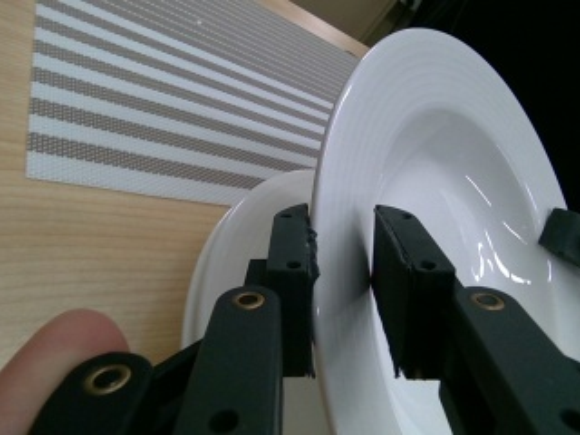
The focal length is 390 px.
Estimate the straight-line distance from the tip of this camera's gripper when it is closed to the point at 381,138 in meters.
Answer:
0.034

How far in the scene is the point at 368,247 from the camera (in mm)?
102

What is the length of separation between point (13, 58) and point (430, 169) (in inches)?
7.95

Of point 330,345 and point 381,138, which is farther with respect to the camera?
point 381,138

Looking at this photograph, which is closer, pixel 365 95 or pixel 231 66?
pixel 365 95

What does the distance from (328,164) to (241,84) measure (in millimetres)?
234

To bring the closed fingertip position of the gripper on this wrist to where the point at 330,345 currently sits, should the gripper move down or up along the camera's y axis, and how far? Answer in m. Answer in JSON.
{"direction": "down", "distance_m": 0.020}

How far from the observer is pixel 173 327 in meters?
0.158

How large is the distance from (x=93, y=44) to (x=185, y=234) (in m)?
0.131

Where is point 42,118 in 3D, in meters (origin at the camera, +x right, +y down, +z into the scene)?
(-0.110, -0.044, 0.180)

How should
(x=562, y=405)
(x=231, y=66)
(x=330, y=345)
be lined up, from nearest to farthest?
(x=562, y=405)
(x=330, y=345)
(x=231, y=66)

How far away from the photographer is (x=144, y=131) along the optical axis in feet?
0.694

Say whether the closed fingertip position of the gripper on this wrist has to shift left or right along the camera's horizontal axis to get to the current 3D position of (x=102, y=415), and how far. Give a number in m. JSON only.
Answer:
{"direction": "left", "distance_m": 0.039}

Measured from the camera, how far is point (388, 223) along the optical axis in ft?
0.296

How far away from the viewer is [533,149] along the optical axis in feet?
0.667

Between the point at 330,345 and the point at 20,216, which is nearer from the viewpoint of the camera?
the point at 330,345

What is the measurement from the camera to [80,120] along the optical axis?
192mm

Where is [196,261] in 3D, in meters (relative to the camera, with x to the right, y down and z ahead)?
(-0.042, 0.020, 0.183)

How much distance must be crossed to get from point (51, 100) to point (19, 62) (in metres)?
0.025

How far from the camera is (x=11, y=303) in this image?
131 millimetres

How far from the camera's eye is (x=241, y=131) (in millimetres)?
265

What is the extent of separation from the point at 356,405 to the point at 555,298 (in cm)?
17.1

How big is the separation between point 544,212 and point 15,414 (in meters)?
0.234

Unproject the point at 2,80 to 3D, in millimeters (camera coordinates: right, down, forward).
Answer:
(-128, -61, 180)

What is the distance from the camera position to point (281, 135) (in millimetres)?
295

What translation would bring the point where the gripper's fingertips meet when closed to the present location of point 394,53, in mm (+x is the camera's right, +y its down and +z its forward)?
(20, -63, 18)

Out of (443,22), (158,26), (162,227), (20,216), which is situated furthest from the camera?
(443,22)
